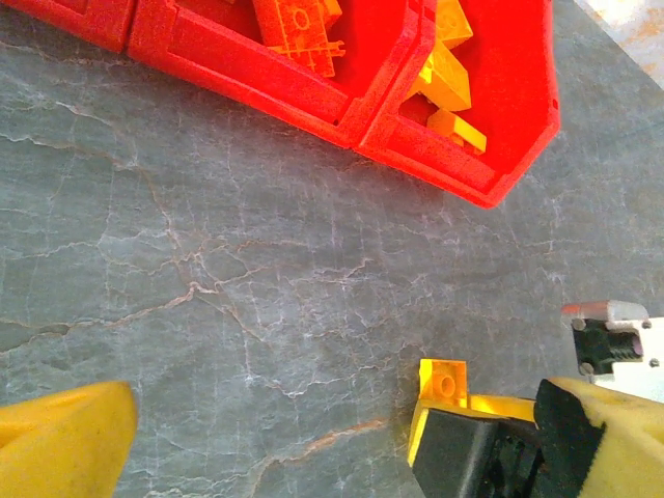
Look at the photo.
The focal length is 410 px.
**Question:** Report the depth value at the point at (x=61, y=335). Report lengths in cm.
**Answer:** Around 16.8 cm.

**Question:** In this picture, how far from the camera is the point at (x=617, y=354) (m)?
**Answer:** Depth: 0.168 m.

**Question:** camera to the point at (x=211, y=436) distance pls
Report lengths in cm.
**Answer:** Its depth is about 19.1 cm.

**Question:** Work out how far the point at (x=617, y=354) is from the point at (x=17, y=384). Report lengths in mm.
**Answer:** Straight line: 242 mm.

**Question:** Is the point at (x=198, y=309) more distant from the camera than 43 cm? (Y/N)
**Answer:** N

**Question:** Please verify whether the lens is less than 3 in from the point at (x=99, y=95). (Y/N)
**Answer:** N

